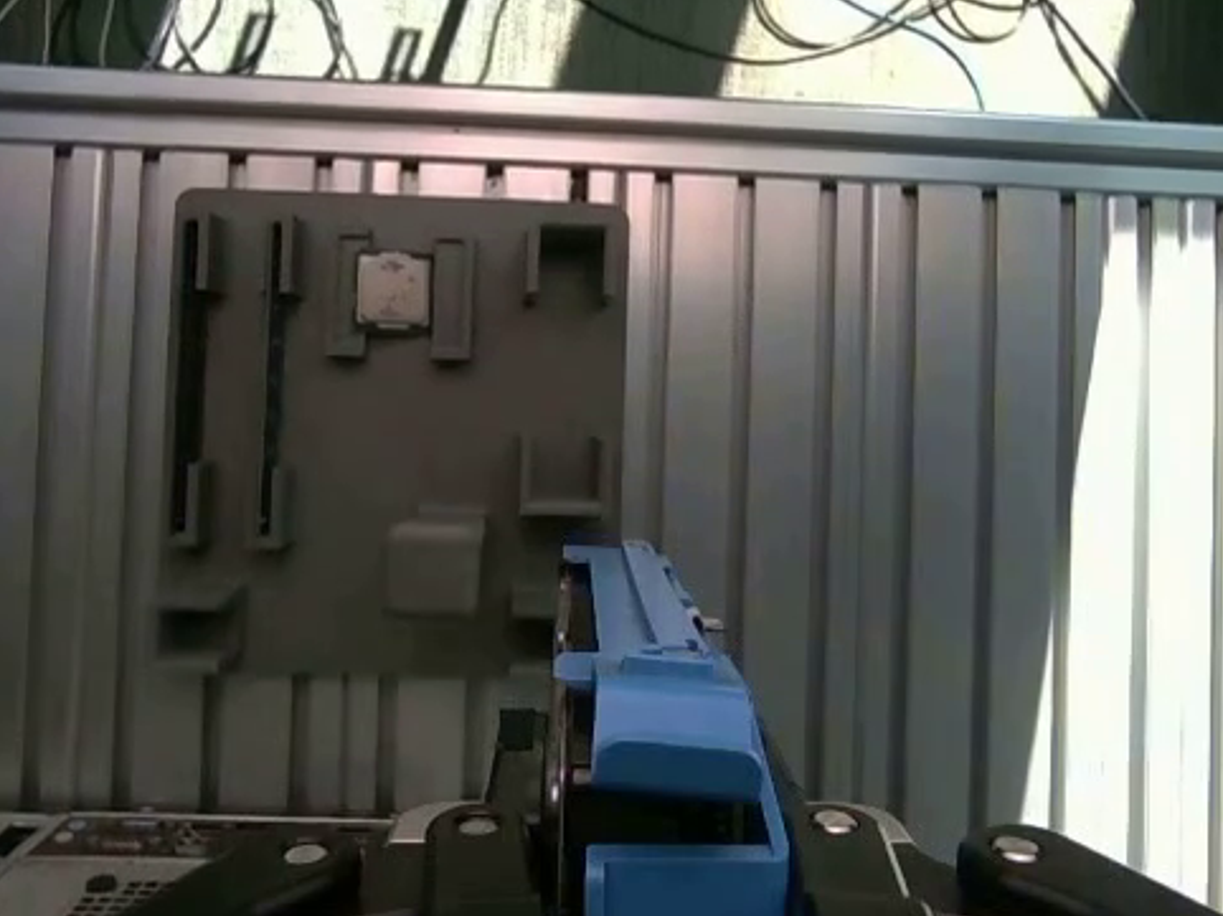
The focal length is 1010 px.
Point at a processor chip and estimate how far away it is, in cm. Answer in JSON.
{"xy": [386, 287], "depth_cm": 44.8}
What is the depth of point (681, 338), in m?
0.476
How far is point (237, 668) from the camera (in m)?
0.448
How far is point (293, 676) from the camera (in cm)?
45.7
